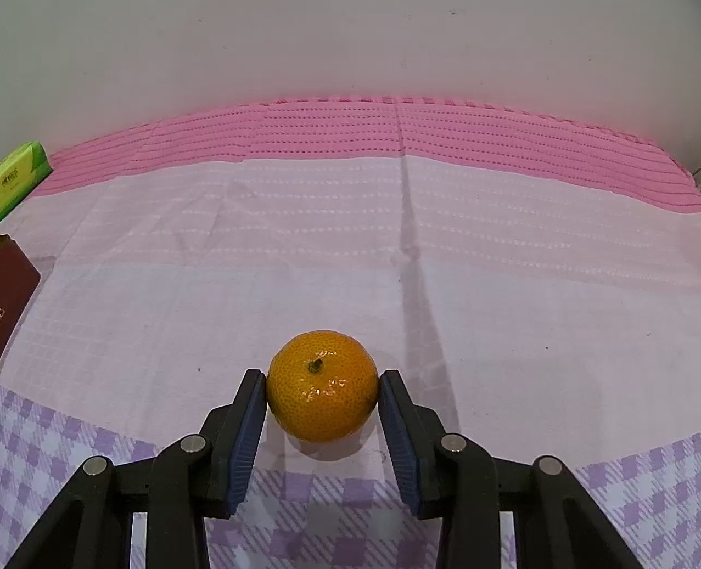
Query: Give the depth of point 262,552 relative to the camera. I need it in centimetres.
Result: 9.9 cm.
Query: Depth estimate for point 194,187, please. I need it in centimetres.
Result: Somewhere near 25.5 cm.
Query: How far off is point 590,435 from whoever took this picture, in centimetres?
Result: Looks like 12.3 cm.
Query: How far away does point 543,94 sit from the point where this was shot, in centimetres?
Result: 33.0 cm.
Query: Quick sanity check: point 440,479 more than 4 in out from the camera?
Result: no
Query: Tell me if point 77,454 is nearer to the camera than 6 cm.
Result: no
